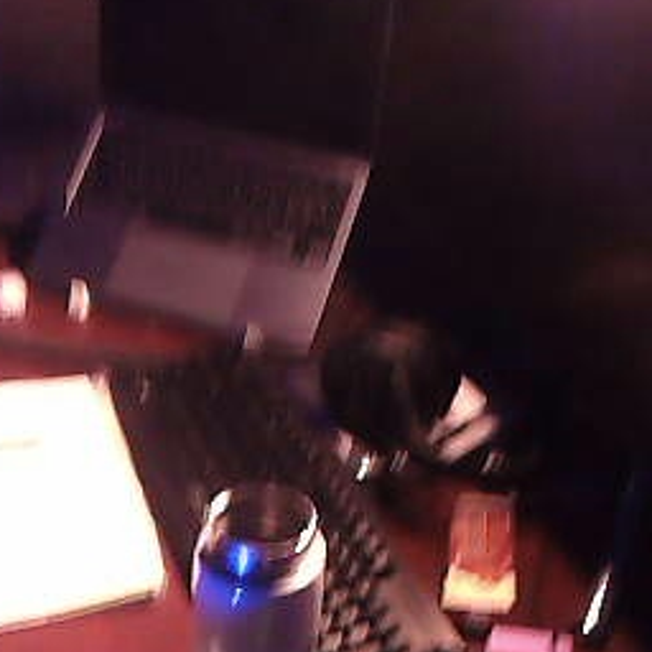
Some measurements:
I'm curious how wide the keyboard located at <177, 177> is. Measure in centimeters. Side to side, the width of the keyboard located at <177, 177> is about 8.9 centimeters.
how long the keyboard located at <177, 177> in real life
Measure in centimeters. Lengthwise, the keyboard located at <177, 177> comes in at around 27.3 centimeters.
